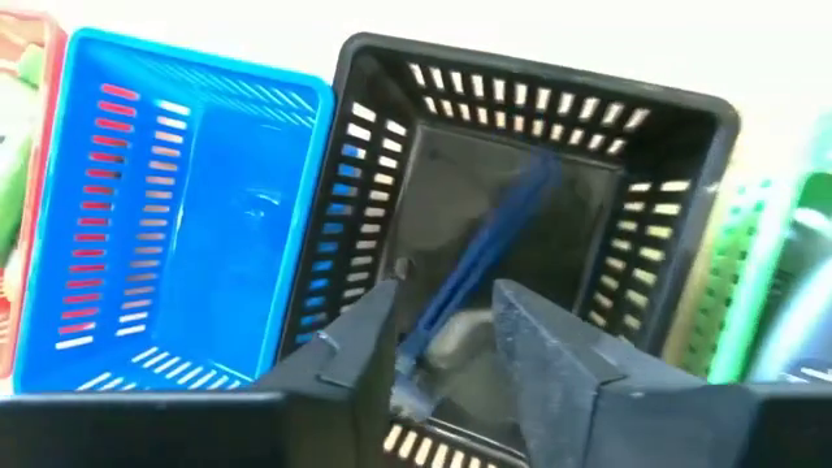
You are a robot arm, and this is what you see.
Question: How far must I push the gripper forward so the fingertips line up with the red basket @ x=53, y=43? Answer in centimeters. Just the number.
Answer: 10.7

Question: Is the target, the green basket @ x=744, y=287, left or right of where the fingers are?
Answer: right

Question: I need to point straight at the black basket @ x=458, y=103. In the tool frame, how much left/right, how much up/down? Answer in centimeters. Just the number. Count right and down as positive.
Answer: [0.5, -4.7]

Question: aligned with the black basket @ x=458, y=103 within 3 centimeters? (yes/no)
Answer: no

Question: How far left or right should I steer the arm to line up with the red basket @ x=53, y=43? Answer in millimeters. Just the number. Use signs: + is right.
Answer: -171

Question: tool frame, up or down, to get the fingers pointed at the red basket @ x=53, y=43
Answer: up

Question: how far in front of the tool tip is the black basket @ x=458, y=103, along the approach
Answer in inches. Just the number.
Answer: 2.6

